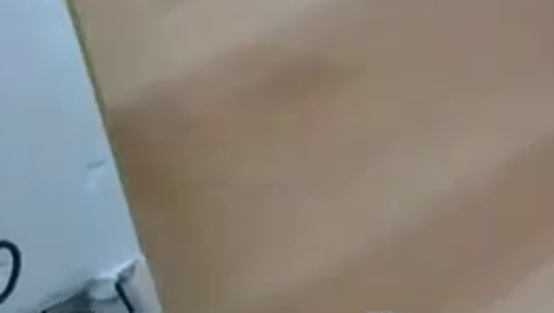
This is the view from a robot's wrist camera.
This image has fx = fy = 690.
depth to the worktop at 440,89 - 112 millimeters
viewer distance to the spot at 415,30 - 108 millimeters
distance camera to the spot at 119,7 - 87 millimeters
the spot at 134,136 depth (from camera) - 91 millimeters
the spot at 294,178 observed depth - 103 millimeters
